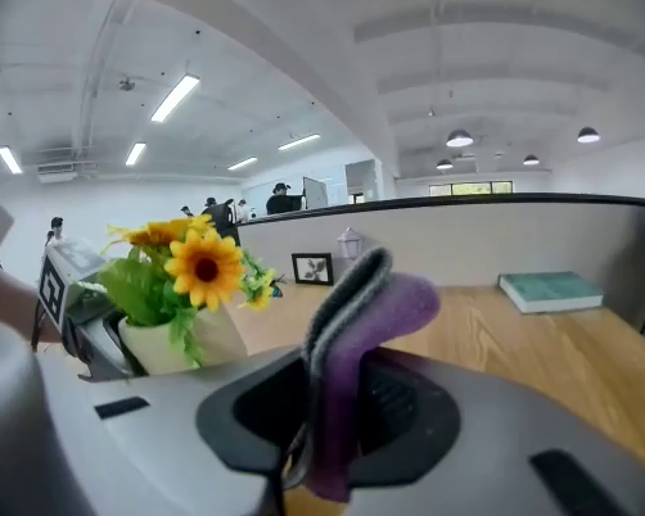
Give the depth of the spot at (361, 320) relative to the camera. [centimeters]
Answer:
8.5 cm
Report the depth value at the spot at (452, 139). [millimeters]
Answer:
2709 mm
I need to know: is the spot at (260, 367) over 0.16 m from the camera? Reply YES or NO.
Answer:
NO
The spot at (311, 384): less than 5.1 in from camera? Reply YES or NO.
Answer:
YES
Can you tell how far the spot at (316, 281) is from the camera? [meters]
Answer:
0.676 m
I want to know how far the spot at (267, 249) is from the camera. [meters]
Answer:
0.778 m
